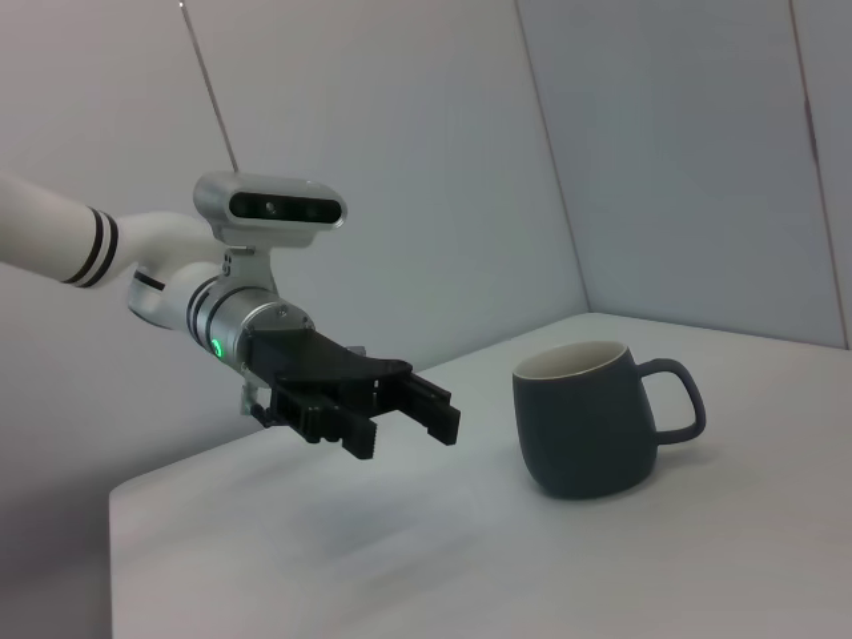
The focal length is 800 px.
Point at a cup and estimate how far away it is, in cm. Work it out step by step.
Pixel: (587, 431)
Edges: (519, 436), (698, 392)
Span in the image = √((698 − 519)² + (436 − 392)²) = 184 px
Real span ≈ 13.2 cm
Distance from the camera = focal length × real span ÷ span in the image = 800 × 13.2 ÷ 184 = 57.4 cm
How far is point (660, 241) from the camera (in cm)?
85.4
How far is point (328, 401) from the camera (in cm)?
45.2
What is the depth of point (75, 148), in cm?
81.3
